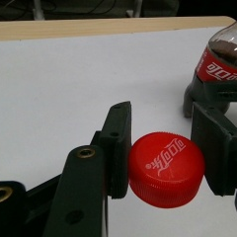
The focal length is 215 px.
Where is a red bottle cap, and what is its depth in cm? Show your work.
Pixel: (166, 168)
Opposite edges: (129, 169), (204, 169)
Apparent size = 204 - 129 = 75 px
Real size: about 2.9 cm
Depth = focal length * real size / apparent size = 215 * 2.9 / 75 = 8.3 cm
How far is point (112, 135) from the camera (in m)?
0.08
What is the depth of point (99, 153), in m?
0.07
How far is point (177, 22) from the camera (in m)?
0.54
